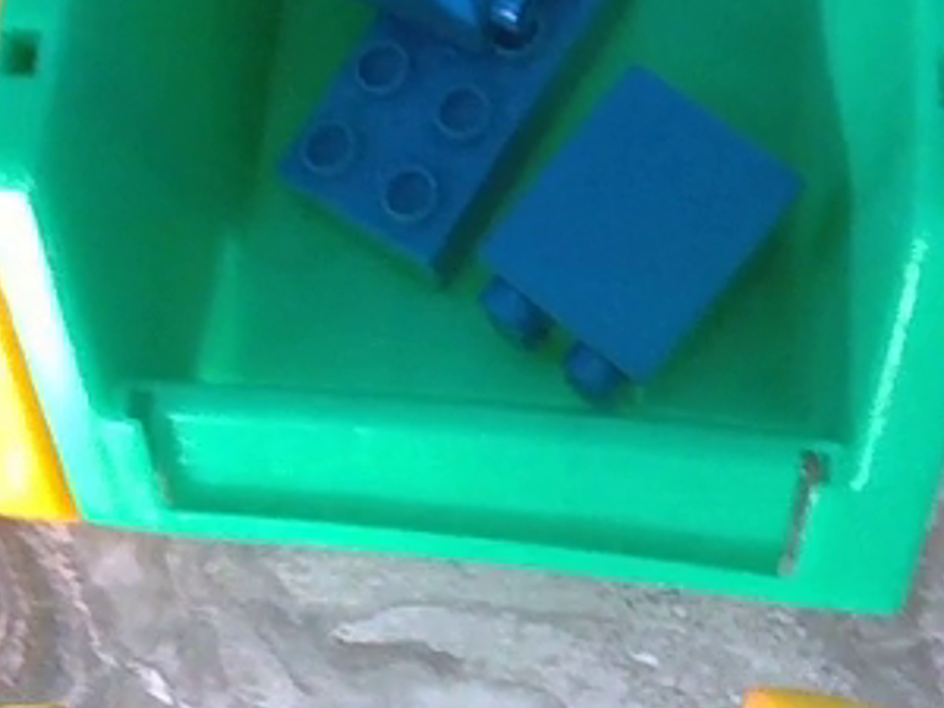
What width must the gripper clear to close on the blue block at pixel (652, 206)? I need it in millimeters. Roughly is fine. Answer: Approx. 31mm
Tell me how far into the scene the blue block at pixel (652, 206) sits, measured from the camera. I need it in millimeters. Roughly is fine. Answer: Approx. 180mm
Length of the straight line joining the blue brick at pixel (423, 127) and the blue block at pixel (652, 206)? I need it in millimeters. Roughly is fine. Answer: Approx. 43mm
